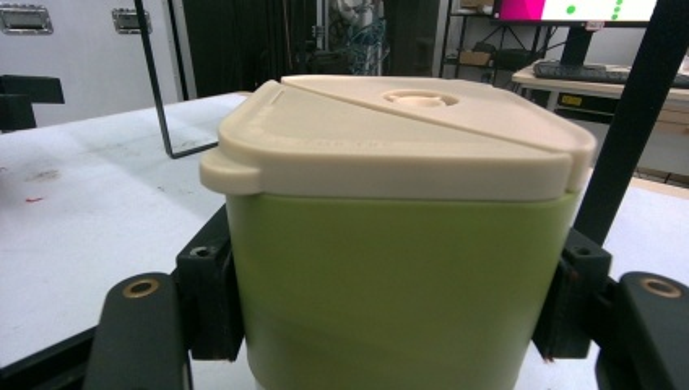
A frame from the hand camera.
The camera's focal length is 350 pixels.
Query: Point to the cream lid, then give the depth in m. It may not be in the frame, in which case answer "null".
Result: (397, 135), 0.05 m
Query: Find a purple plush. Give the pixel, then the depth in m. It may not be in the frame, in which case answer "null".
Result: null
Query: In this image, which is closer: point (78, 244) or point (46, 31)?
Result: Point (78, 244).
